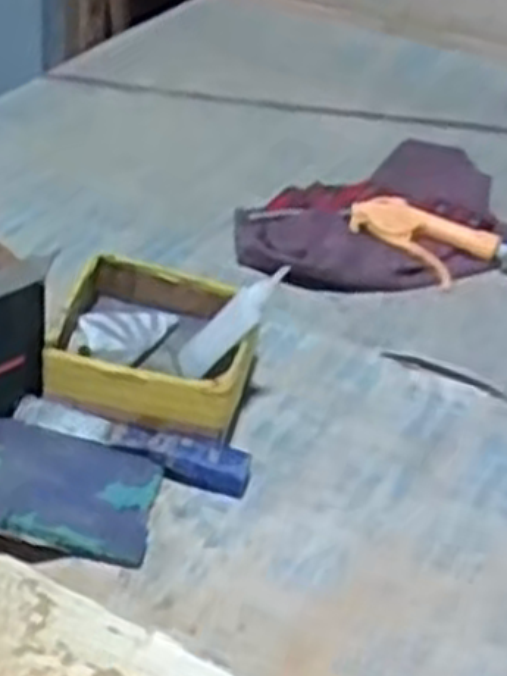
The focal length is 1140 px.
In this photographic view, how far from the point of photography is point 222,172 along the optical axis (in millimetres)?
1211

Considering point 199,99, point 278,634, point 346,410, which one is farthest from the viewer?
point 199,99

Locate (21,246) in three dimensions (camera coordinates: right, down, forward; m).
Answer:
(-0.206, -0.081, 1.008)

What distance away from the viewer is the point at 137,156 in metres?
1.207

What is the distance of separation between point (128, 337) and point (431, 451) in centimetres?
23.4

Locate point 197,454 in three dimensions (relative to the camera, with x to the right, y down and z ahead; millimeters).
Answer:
(-38, 79, 768)

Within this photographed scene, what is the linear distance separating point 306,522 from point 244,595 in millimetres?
84

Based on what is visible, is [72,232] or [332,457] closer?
[332,457]

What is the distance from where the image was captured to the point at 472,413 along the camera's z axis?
86.7cm

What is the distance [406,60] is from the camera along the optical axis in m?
1.414

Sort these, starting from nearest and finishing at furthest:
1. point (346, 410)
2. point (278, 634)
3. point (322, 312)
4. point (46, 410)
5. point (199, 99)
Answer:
1. point (278, 634)
2. point (46, 410)
3. point (346, 410)
4. point (322, 312)
5. point (199, 99)

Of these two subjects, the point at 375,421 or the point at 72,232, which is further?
the point at 72,232

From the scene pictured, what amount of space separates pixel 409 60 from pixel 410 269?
0.480 m

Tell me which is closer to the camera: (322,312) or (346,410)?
(346,410)

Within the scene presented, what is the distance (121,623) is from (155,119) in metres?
0.704

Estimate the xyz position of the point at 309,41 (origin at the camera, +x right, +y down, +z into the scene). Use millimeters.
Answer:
(62, -341, 1396)

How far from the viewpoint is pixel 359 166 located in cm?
122.9

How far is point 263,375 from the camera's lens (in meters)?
0.881

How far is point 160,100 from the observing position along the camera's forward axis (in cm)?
126.3

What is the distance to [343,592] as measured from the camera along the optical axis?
0.698 meters

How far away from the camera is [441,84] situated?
1.358 m

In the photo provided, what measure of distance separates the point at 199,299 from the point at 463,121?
516 mm

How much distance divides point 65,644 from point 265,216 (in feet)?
1.635
